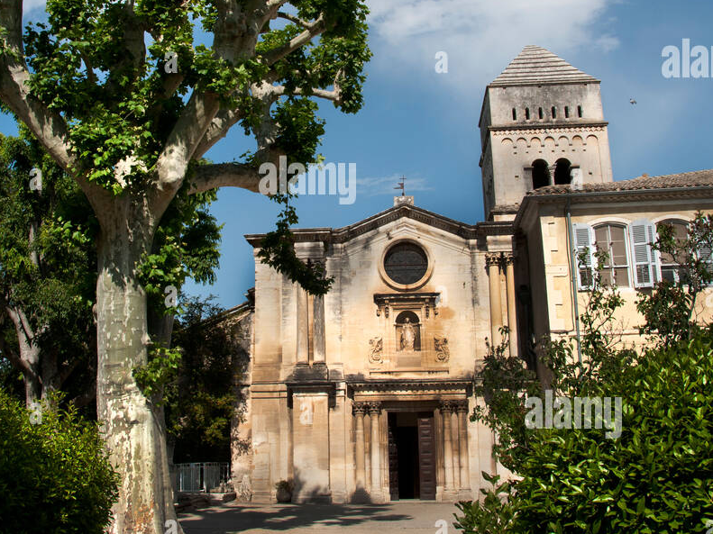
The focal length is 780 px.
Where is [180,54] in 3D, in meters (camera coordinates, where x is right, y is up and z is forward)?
(-3.17, 3.84, 13.71)

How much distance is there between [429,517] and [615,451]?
19825 mm

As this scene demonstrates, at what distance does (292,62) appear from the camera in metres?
16.4

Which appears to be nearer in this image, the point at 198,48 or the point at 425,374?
the point at 198,48

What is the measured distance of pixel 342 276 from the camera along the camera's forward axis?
108 feet

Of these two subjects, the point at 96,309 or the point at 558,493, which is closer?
the point at 558,493

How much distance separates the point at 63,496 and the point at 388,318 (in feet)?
82.0

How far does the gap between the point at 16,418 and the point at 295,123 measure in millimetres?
9354

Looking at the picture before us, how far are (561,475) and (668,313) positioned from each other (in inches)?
368

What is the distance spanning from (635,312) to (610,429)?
19.6 metres

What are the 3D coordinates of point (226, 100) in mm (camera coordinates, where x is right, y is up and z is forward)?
(-2285, 2932, 13453)

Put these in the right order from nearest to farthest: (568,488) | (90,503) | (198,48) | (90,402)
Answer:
(568,488) < (90,503) < (198,48) < (90,402)

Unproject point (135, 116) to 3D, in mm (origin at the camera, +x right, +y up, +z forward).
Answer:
(-4015, 2733, 13817)

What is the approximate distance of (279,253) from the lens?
57.0ft

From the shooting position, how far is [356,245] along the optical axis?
33.1 metres

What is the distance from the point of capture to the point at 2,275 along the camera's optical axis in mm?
24475

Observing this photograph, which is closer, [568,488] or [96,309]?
[568,488]

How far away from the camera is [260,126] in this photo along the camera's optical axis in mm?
16042

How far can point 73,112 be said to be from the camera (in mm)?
13589

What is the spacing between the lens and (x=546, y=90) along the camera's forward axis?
134 ft

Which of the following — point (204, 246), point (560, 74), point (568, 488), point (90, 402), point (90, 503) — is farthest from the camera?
point (560, 74)

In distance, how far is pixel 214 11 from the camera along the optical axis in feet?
48.7

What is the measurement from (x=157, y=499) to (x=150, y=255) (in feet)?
14.1
